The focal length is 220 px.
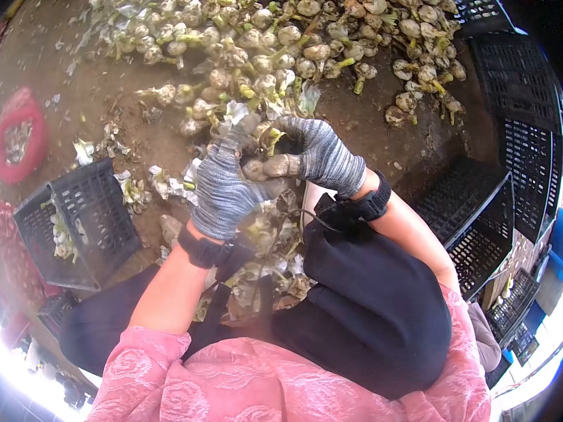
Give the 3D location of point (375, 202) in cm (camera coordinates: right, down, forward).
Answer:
(11.1, -1.1, 23.8)

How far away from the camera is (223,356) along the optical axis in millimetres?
229

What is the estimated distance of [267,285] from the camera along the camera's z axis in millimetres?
612

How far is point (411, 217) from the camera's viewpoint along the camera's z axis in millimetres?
244

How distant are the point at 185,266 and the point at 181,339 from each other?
4.57 inches

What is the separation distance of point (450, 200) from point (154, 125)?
765 mm

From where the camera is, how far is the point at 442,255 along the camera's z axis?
235 mm

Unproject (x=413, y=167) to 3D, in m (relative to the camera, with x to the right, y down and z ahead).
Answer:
(0.366, -0.123, 0.511)

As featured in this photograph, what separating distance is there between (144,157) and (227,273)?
1.242ft

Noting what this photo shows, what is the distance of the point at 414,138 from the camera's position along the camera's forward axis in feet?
1.574

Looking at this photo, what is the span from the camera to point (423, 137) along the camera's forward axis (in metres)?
0.477

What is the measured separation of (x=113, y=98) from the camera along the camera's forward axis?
38.2cm

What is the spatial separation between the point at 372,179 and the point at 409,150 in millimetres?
370

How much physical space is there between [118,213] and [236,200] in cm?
45.5

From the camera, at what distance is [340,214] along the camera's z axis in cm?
27.8

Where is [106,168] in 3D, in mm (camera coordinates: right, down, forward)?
(-454, -120, 426)

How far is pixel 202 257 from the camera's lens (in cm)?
23.7
